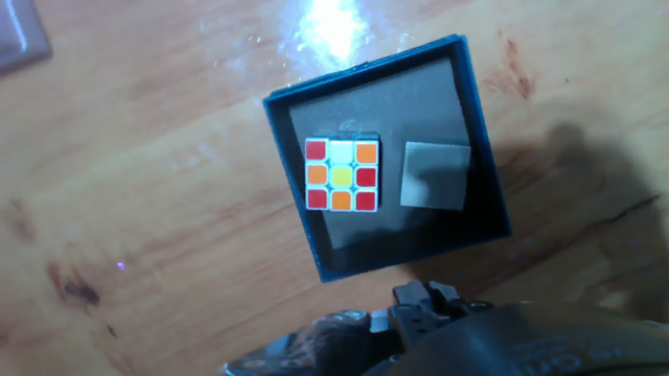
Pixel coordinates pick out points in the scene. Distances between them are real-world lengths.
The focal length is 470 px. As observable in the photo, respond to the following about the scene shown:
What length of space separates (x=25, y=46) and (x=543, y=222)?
0.465 meters

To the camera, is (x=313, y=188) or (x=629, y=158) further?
(x=629, y=158)

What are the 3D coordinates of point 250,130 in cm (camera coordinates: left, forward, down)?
(8.0, 41.6, -5.4)

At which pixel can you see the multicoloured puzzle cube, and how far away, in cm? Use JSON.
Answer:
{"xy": [342, 174], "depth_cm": 35.6}

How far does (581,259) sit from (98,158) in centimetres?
44.4

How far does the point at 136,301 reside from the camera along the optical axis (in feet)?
1.501

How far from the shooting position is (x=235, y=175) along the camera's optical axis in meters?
0.426

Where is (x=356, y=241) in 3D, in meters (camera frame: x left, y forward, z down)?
(-0.014, 0.427, 0.046)

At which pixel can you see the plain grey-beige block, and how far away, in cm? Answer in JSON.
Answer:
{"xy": [436, 174], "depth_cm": 35.8}

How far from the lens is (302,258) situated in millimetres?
440

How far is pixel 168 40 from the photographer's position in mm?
403

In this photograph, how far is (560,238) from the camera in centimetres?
42.4

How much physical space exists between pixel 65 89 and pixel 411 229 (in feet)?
1.077

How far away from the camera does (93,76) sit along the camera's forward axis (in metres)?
0.413

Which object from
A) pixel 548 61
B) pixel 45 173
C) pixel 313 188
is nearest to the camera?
pixel 313 188

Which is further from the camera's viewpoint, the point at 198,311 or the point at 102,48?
the point at 198,311

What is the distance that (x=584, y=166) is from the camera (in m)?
0.410

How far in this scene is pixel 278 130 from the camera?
1.165 feet

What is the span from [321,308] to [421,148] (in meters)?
0.190
